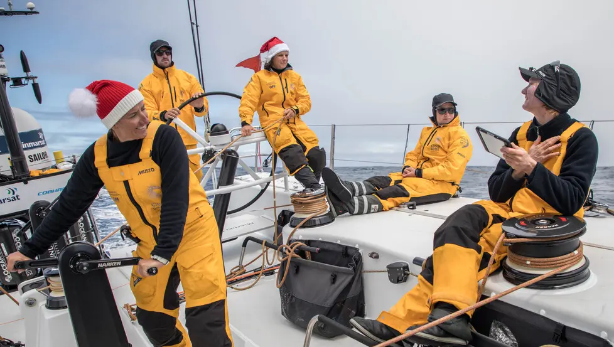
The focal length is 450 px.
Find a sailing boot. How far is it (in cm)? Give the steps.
Position in the image: (444, 329)
Opposite edges: (403, 340), (468, 323)
Span in the image = sqrt((468 - 403)^2 + (340 - 323)^2) = 67 px
True span: about 25.9 cm
Distance from the camera = focal length * true span / span in the image = 450 * 25.9 / 67 = 174.0 cm
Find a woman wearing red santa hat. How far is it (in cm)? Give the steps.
Position in the image: (149, 215)
Opposite edges: (88, 85), (207, 345)
Span in the image = sqrt((207 - 88)^2 + (345 - 85)^2) = 286 px
True span: about 129.5 cm
Distance from the camera = focal length * true span / span in the image = 450 * 129.5 / 286 = 203.8 cm
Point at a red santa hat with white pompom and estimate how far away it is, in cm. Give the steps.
Position in the image: (104, 101)
Opposite edges: (68, 103), (142, 98)
Span in the image = sqrt((142 - 68)^2 + (103 - 98)^2) = 74 px
True span: about 30.7 cm
Distance from the camera = focal length * true span / span in the image = 450 * 30.7 / 74 = 186.7 cm
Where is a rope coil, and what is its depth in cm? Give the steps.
Position in the image: (547, 261)
Opposite edges: (510, 261), (583, 257)
Span in the image = sqrt((583 - 510)^2 + (261 - 257)^2) = 73 px
True span: about 30.2 cm
Distance from the camera = focal length * true span / span in the image = 450 * 30.2 / 73 = 186.2 cm
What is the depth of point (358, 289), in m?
2.671
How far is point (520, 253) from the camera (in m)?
1.923
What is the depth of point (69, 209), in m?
2.146
